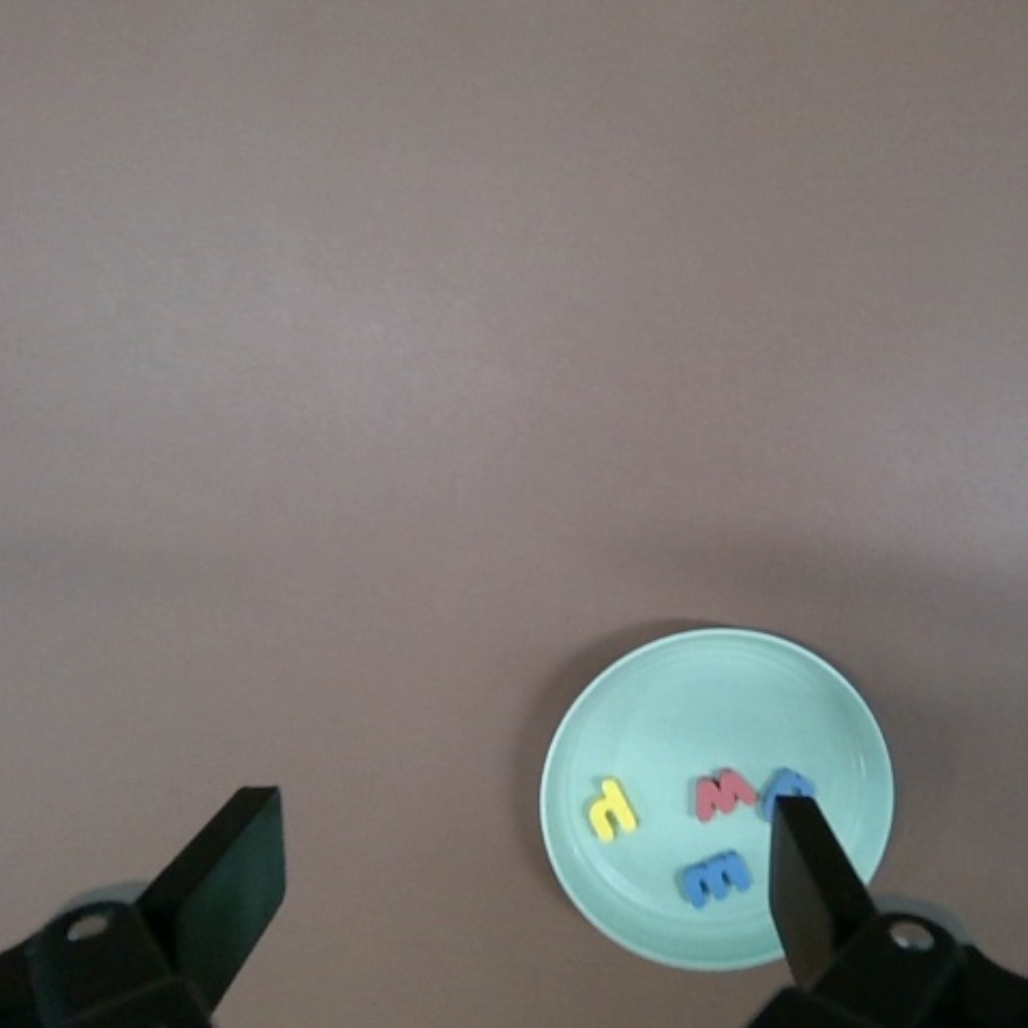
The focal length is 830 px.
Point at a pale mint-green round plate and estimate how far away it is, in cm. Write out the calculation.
Position in the image: (705, 701)
Opposite edges: (579, 910), (846, 681)
Apparent size = √((846 - 579)² + (910 - 681)²) = 352 px
True size ≈ 19.8 cm
Depth = focal length × true size / apparent size = 830 × 19.8 / 352 = 46.7 cm
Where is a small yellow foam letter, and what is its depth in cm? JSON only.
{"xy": [609, 808], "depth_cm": 48.0}
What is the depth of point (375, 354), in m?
0.466
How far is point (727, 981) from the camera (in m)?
0.503
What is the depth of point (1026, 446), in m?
0.475
